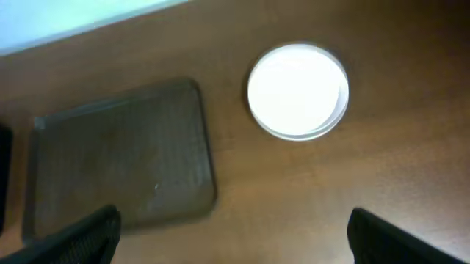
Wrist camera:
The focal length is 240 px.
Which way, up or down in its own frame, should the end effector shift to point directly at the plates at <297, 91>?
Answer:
down
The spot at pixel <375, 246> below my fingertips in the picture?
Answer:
yes
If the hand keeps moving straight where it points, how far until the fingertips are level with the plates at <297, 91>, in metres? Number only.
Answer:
0.397
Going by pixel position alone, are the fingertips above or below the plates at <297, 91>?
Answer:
below
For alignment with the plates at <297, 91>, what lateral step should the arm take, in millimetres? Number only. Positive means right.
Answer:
127
